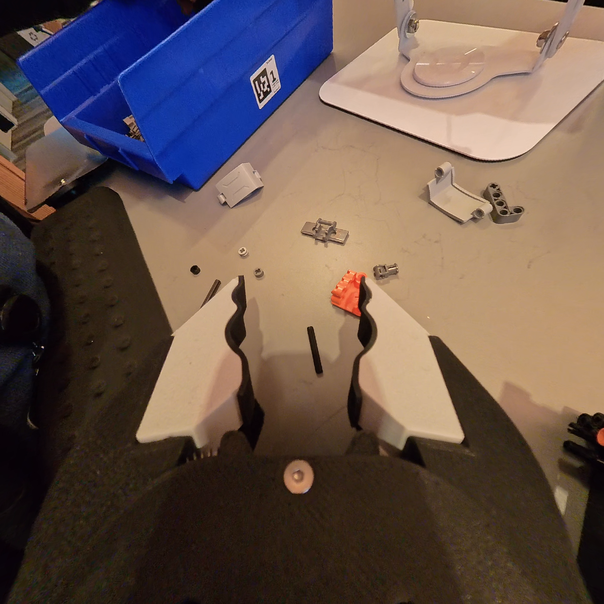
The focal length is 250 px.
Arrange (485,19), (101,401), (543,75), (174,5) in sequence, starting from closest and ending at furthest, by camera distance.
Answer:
(101,401)
(543,75)
(485,19)
(174,5)

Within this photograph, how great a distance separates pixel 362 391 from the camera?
7.1cm

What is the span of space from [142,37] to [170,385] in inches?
18.20

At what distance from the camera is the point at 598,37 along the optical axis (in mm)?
229

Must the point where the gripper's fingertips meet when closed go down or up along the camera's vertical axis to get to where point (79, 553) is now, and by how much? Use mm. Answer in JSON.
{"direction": "down", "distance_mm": 57}

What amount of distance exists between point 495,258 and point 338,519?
18.4 centimetres

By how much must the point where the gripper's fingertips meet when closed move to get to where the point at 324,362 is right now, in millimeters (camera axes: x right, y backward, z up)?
(14, -11, -54)

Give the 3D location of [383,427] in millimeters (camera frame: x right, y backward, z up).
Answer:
(22, -67, -33)

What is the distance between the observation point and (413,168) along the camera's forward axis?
21.5 cm

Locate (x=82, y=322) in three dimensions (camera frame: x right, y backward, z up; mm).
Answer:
(-171, -197, -16)

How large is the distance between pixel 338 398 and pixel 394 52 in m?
0.376

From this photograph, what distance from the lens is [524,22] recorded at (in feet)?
0.860

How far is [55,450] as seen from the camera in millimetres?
156

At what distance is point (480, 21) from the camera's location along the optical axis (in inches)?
11.05

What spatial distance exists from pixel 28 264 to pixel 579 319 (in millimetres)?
368

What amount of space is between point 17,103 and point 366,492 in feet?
19.732

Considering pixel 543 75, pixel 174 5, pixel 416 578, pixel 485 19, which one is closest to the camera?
pixel 416 578

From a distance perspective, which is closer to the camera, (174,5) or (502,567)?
(502,567)

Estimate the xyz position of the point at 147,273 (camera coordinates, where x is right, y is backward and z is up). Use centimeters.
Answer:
(-13.9, -22.8, 2.6)

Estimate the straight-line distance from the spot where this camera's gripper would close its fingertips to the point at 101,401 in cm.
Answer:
15.3

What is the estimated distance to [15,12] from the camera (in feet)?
0.830

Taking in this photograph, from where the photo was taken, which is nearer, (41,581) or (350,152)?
(41,581)

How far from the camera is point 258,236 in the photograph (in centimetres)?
22.3

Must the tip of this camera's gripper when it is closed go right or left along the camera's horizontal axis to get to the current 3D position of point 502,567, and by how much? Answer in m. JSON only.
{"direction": "right", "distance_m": 0.031}

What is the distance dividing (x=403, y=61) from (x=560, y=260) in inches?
10.56

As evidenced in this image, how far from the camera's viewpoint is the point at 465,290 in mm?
162

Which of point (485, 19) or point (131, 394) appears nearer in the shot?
point (131, 394)
